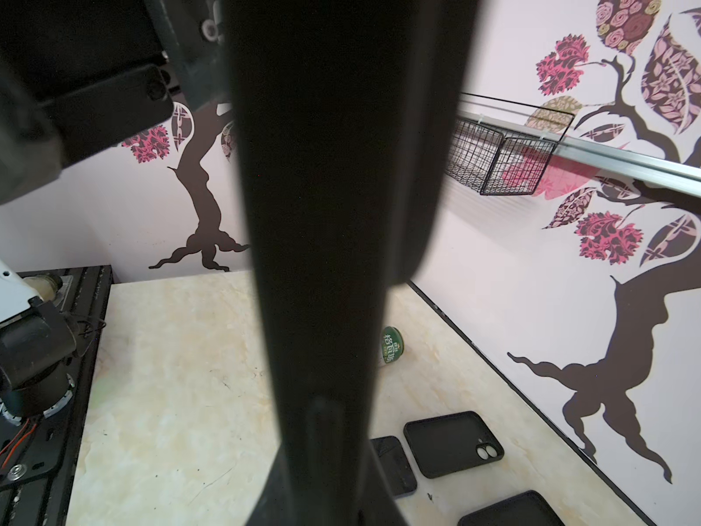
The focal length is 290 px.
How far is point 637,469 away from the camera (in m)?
0.526

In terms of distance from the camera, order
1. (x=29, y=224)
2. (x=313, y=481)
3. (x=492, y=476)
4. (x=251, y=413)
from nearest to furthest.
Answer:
(x=313, y=481) < (x=251, y=413) < (x=492, y=476) < (x=29, y=224)

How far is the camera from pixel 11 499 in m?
0.298

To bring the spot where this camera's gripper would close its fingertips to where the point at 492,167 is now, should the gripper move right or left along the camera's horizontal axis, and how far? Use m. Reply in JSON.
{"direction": "right", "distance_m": 0.227}

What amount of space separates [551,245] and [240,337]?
614 millimetres

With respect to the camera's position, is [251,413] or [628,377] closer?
[251,413]

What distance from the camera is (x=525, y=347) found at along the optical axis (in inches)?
25.62

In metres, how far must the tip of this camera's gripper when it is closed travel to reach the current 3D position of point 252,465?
0.378

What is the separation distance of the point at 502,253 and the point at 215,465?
0.638 metres

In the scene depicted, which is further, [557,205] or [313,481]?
[557,205]

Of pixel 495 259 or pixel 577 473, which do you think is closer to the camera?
pixel 577 473

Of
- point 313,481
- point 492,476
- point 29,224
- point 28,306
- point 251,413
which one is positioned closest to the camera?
point 313,481

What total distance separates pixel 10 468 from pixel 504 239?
2.749 ft

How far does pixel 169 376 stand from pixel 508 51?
835mm

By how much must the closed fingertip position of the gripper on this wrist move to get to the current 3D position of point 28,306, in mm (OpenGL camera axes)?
(-352, 0, -204)

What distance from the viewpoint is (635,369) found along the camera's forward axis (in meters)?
0.519

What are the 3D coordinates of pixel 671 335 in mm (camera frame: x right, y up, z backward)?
(466, -98, -484)

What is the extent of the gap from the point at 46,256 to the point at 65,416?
379mm

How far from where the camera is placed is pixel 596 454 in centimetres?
56.4

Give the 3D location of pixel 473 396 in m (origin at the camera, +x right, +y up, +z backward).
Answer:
(0.225, -0.231, -0.582)

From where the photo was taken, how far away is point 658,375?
49.9 cm

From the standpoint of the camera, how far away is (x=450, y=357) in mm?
653

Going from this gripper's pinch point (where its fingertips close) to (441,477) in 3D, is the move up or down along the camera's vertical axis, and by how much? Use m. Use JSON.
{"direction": "down", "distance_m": 0.239}

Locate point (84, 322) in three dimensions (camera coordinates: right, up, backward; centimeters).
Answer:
(-46.8, -9.7, -47.9)

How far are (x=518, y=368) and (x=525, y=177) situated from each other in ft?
1.200

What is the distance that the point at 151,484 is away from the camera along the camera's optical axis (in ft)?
1.125

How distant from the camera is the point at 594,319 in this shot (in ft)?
1.821
